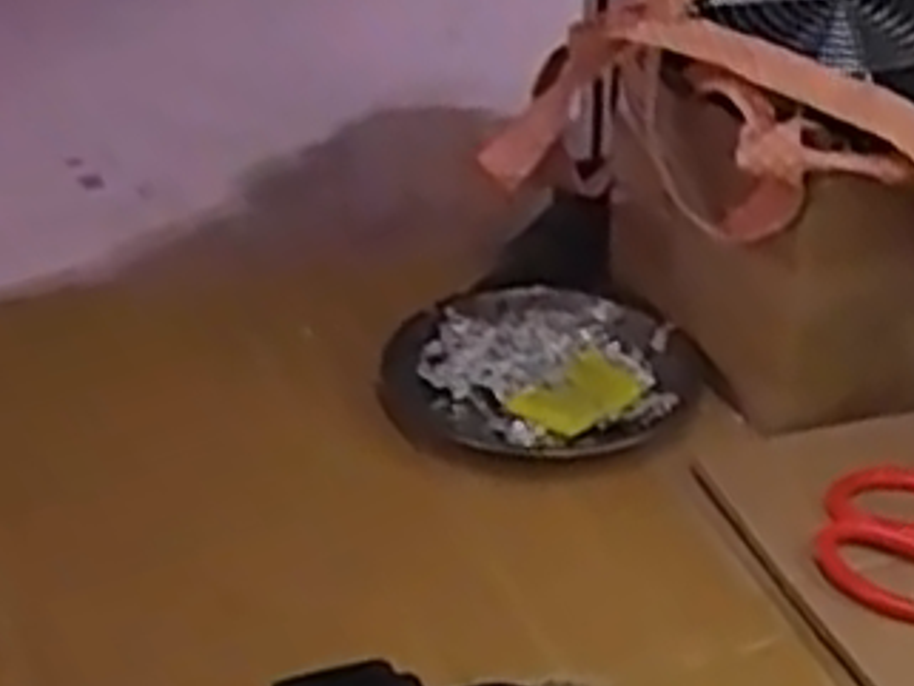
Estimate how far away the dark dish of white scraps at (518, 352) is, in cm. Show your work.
Opposite edges: (378, 373), (699, 373)
Physical size ≈ 15.2 cm
Size in pixels = 699 - 378 = 321 px
Focal length ≈ 1620 px
Depth = focal length × physical size / size in pixels = 1620 × 15.2 / 321 = 76.7 cm
